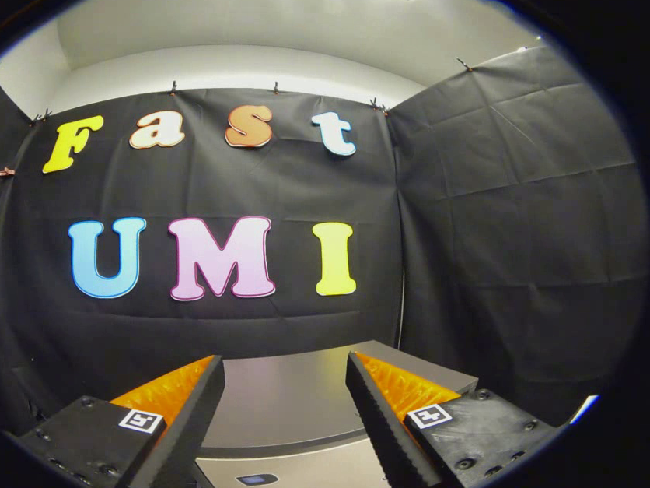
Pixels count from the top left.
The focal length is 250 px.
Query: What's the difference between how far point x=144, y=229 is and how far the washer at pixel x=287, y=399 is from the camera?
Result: 0.425 metres
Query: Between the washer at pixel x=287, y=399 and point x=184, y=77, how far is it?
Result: 1.613 metres
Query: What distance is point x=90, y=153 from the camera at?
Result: 0.657 metres
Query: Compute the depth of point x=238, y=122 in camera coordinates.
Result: 0.941 metres
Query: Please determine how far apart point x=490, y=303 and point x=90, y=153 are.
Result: 1.647 metres
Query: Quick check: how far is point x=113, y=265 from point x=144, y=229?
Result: 0.184 metres
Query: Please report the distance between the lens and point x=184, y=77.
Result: 0.941 metres
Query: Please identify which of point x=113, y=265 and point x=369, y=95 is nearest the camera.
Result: Point x=113, y=265
